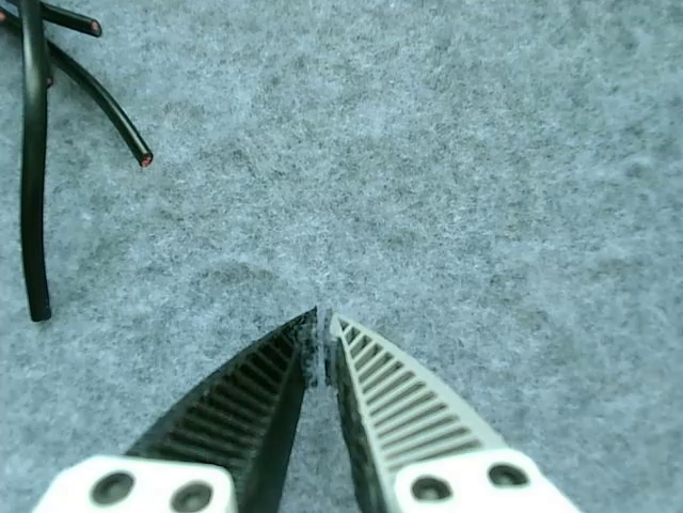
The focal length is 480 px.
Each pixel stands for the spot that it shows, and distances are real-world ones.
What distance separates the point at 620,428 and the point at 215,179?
132 millimetres

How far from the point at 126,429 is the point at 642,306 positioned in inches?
5.78

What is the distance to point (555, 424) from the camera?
0.430 feet

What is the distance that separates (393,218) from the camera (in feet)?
0.451

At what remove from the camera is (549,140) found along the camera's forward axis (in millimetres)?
138

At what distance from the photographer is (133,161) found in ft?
0.465

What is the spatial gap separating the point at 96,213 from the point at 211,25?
0.213ft

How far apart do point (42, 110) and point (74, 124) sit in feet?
0.068

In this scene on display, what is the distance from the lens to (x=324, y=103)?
141mm

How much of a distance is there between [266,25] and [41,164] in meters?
0.073

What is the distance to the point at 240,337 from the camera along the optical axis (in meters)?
0.136

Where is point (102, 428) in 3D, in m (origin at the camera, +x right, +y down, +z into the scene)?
(-0.067, 0.047, 0.135)

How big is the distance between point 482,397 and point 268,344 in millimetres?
62

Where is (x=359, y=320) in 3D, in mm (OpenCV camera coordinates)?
(5, 17, 135)

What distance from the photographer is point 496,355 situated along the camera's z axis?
13.3cm

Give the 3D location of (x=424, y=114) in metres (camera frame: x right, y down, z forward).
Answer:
(0.024, -0.041, 0.139)

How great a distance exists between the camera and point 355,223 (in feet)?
0.452

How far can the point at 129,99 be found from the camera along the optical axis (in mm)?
143
